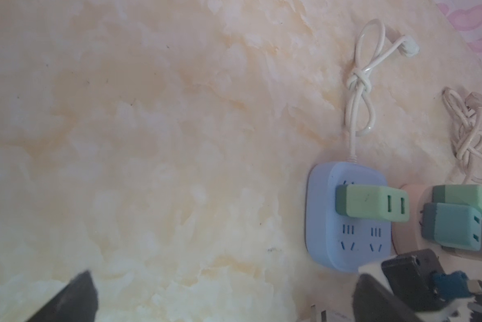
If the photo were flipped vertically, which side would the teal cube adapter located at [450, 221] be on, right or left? right
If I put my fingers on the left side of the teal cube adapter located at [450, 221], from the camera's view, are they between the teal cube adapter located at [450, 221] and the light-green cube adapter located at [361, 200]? yes
